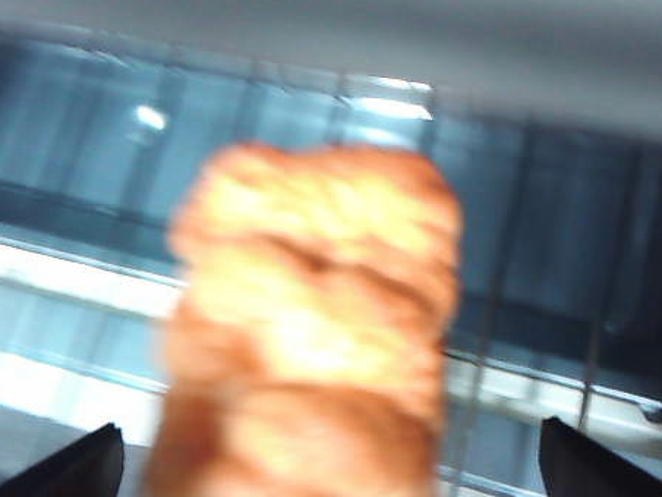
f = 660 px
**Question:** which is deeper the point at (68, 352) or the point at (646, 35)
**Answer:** The point at (68, 352)

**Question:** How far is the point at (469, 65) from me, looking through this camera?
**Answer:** About 104 millimeters

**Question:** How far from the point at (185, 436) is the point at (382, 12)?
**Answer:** About 76 millimeters

